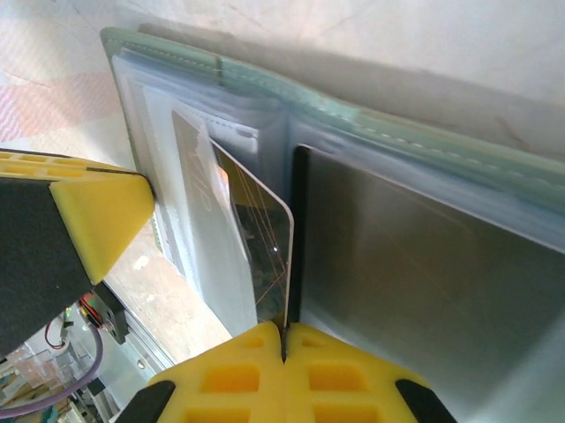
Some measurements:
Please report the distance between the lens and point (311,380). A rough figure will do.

7 cm

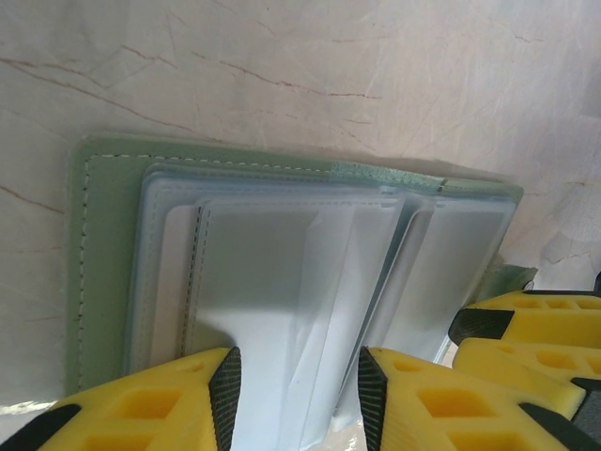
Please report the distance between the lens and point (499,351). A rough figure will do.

12 cm

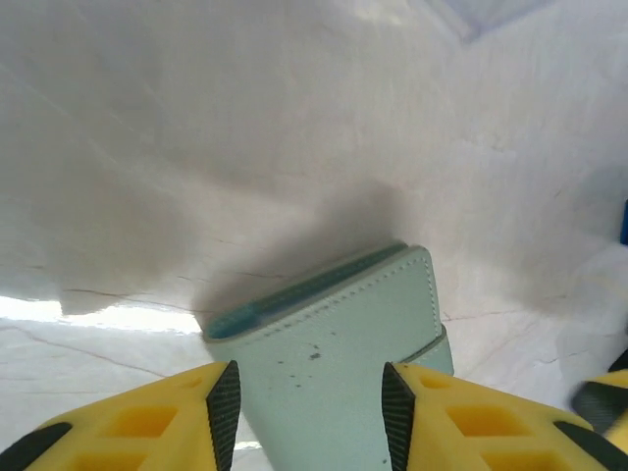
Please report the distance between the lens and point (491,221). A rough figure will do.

17 cm

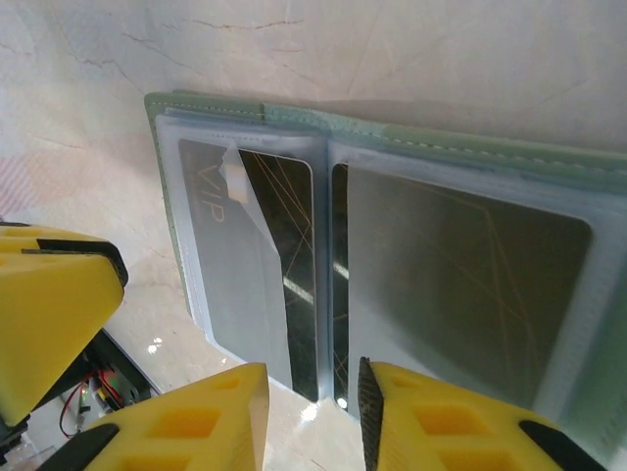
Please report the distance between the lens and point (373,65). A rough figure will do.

9 cm

